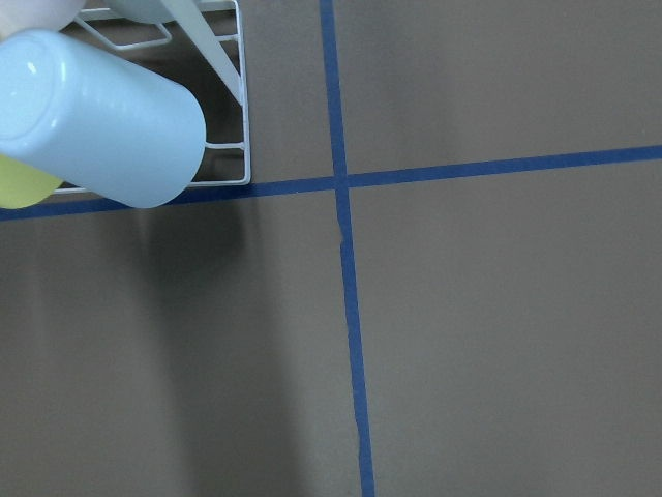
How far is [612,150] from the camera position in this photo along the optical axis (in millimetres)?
348

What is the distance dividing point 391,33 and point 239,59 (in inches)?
4.45

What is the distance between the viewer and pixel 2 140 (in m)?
0.196

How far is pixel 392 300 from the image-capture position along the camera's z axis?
1.165 ft

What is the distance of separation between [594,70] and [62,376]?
455 millimetres

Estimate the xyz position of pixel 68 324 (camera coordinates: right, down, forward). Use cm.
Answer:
(-19.8, 5.8, 35.9)

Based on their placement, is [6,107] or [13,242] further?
[13,242]

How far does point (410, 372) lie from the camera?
35.6 cm

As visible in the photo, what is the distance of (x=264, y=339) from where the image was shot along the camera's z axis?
357 mm

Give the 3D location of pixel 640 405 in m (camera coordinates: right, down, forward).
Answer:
(0.229, 0.118, 0.354)

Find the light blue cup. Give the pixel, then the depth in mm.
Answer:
[104,120], 208 mm

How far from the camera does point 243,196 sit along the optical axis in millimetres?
354

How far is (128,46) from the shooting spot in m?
0.352

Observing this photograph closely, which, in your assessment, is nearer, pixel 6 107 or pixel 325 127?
pixel 6 107

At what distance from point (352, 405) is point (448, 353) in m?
0.081

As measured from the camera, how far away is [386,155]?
352 millimetres

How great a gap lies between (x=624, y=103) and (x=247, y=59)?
0.278 metres

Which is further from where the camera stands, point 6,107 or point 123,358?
point 123,358
